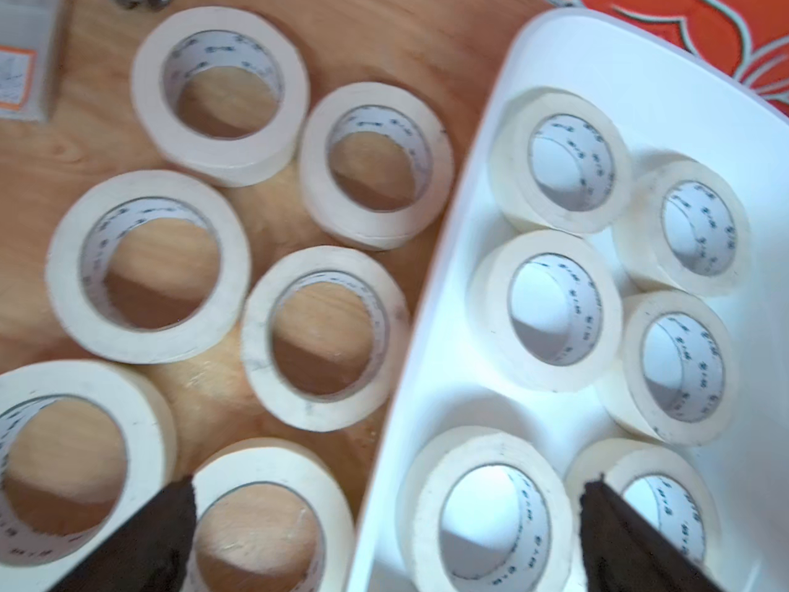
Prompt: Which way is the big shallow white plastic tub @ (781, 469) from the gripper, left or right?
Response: right

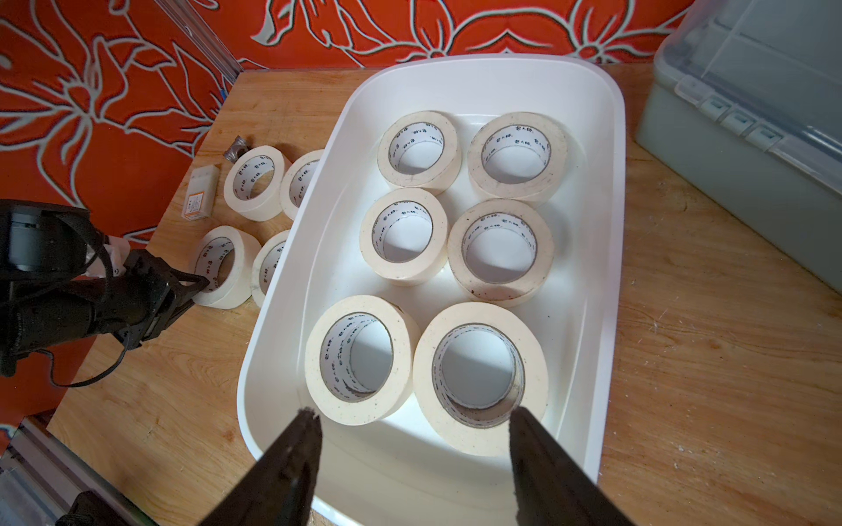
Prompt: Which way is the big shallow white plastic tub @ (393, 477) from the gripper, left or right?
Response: left

